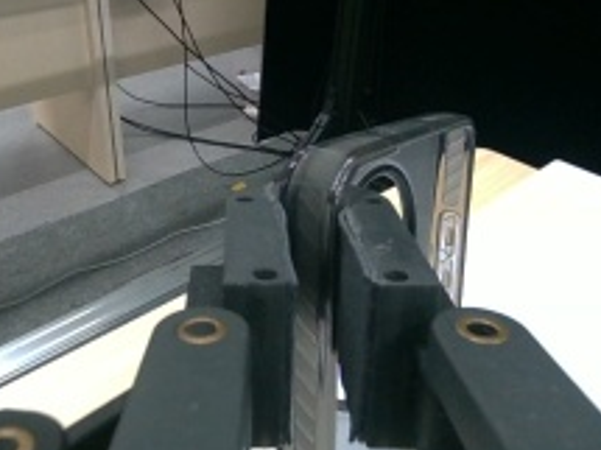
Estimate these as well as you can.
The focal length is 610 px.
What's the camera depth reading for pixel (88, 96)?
1.70m
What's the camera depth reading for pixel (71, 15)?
1.49m
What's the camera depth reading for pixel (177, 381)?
0.06m
